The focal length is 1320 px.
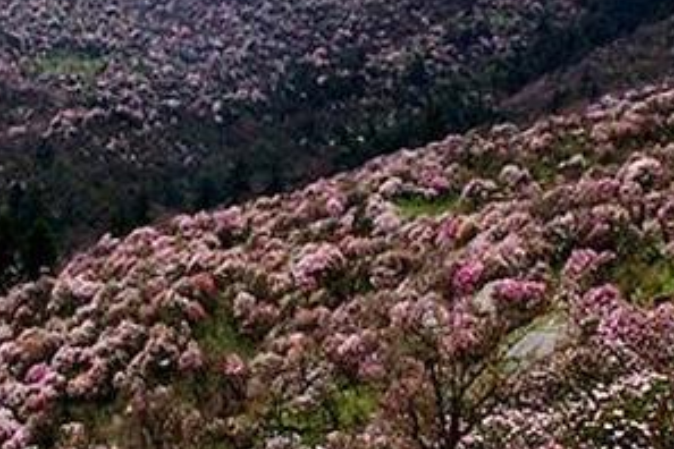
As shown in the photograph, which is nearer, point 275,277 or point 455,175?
point 275,277

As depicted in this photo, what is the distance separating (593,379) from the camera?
22289 millimetres

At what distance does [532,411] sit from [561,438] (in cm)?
431

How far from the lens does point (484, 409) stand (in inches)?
902

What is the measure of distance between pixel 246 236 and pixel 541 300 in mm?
18585

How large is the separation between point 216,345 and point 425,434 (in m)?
17.5

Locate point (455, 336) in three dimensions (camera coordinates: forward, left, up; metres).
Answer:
(24.63, -2.16, -2.07)

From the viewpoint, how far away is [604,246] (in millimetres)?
35392

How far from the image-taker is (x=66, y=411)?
37280mm

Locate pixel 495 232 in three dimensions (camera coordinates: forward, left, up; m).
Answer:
(38.24, -4.54, -0.22)

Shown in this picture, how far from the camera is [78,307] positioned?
44952mm

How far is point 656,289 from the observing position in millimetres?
32313

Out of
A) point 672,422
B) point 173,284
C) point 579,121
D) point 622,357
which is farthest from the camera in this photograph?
point 579,121

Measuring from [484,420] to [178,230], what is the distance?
3287cm

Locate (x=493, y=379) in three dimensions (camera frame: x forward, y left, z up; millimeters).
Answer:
(22826, -2652, -2640)

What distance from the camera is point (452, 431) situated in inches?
801

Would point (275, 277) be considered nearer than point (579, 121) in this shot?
Yes

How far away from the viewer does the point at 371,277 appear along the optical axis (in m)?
38.6

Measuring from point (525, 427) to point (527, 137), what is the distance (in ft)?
107

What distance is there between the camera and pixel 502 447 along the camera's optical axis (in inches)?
800

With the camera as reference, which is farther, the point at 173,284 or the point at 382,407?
the point at 173,284

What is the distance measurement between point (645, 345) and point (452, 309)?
858 centimetres

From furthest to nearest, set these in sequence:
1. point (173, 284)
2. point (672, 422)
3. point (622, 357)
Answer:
point (173, 284)
point (622, 357)
point (672, 422)
